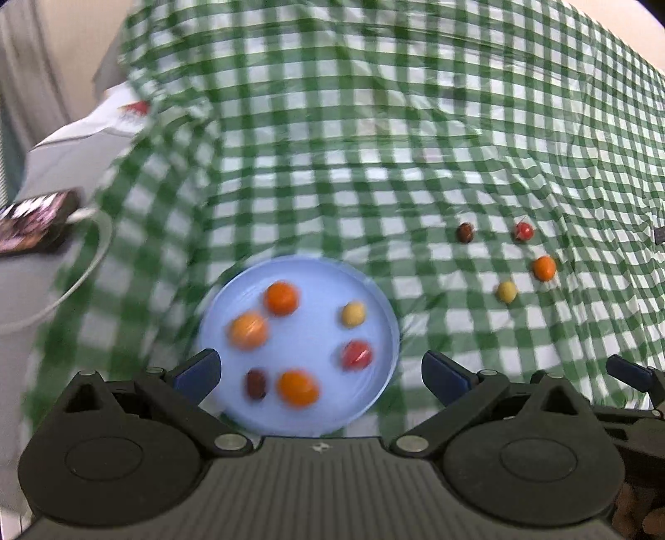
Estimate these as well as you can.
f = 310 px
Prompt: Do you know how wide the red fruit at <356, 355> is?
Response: 30 mm.

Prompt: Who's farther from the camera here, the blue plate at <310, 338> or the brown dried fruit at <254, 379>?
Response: The blue plate.

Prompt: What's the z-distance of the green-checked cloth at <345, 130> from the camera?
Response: 518 mm.

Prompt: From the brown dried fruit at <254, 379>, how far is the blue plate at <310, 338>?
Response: 75 mm.

